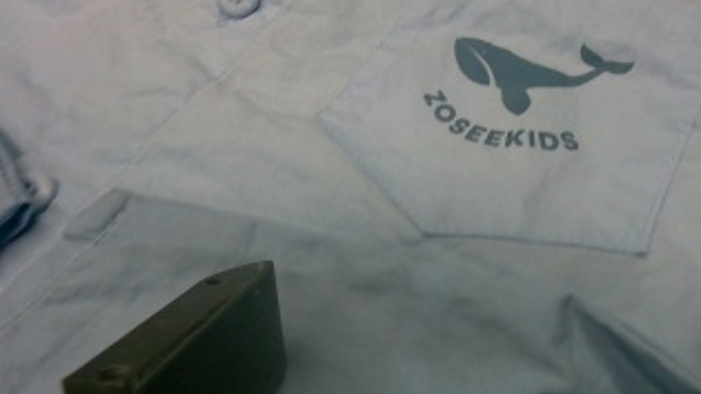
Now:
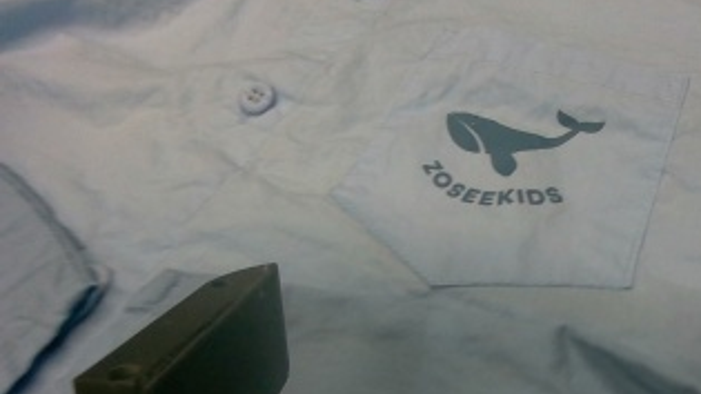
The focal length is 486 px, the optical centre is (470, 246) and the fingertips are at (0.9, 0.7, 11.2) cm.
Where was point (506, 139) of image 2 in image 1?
[520, 72]
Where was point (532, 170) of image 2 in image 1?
[547, 110]
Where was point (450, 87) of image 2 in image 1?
[462, 8]
